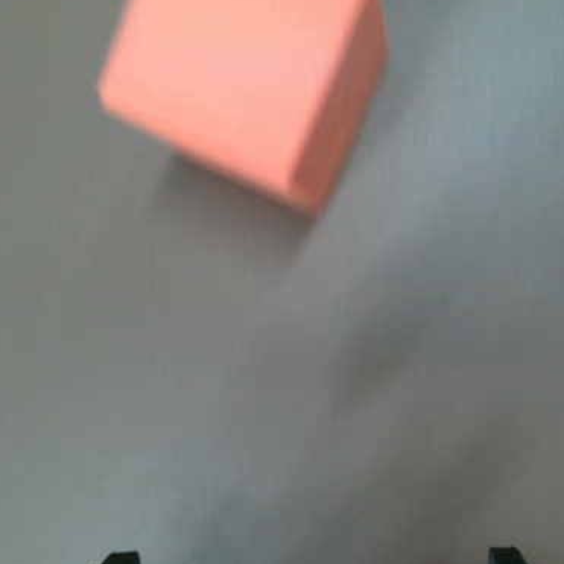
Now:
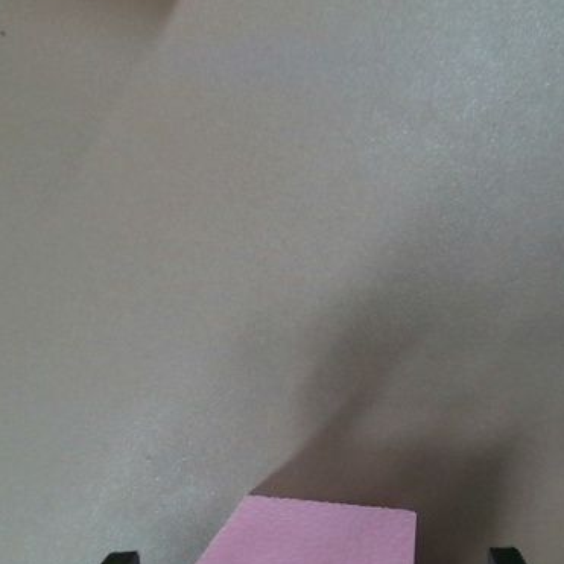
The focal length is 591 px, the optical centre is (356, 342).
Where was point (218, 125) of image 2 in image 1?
[342, 339]
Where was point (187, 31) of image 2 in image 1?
[319, 264]
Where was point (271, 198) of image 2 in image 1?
[385, 399]
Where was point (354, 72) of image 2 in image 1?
[459, 303]
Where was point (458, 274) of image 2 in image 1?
[542, 465]
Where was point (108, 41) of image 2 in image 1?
[250, 268]
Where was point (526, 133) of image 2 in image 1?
out of view
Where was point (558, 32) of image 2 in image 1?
out of view
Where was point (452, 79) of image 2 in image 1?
[539, 312]
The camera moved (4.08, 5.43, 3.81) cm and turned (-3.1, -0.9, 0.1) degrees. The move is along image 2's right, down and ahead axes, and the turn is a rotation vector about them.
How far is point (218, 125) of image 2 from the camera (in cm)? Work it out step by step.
In image 1: (342, 339)
Lens distortion: small
With the camera's turn undone = (342, 339) rotated by (3.1, 0.9, -0.1) degrees = (351, 307)
Parallax in y = 307 - 125 = 182 px
Pixels from centre = 307 - 342 = -35 px
Depth = (focal length · move down - pixels from centre · move ahead) / parallax = (591 · 5.43 - (-35) · 3.81) / 182 = (3209.13 - (-133.35)) / 182 = 3342.48 / 182 = 18.4 cm
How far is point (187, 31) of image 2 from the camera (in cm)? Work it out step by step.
In image 1: (319, 264)
Lens distortion: small
With the camera's turn undone = (319, 264) rotated by (3.1, 0.9, -0.1) degrees = (328, 231)
Parallax in y = 231 - 31 = 200 px
Pixels from centre = 231 - 342 = -111 px
Depth = (focal length · move down - pixels from centre · move ahead) / parallax = (591 · 5.43 - (-111) · 3.81) / 200 = (3209.13 - (-422.91)) / 200 = 3632.04 / 200 = 18.2 cm
